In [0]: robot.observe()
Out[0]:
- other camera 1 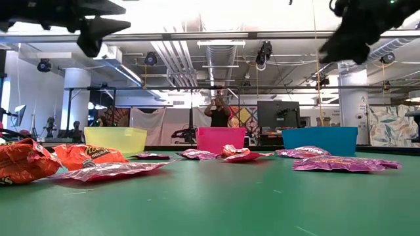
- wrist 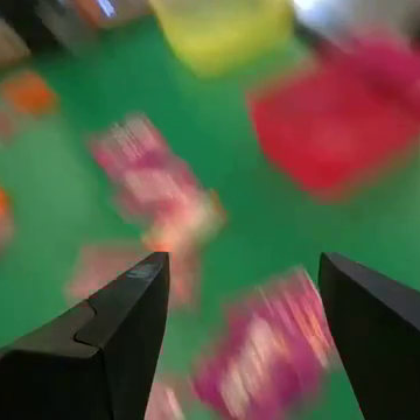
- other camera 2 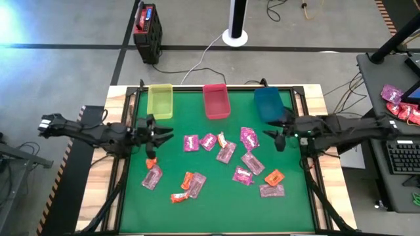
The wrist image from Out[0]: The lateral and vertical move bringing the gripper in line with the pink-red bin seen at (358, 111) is 12 centimetres to the right and 2 centimetres up.
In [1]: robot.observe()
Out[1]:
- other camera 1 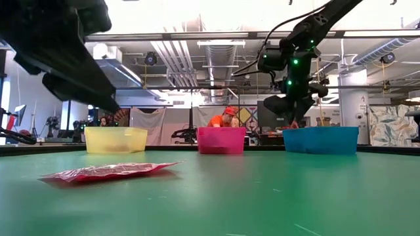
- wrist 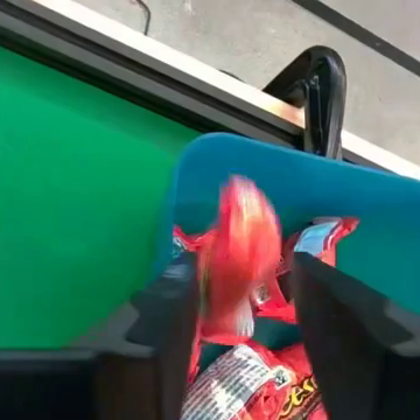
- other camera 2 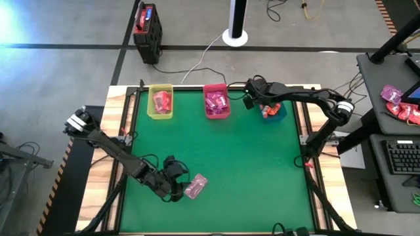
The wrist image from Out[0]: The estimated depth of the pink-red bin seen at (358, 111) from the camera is 36 centimetres.
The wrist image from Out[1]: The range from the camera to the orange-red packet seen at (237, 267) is 12 centimetres.
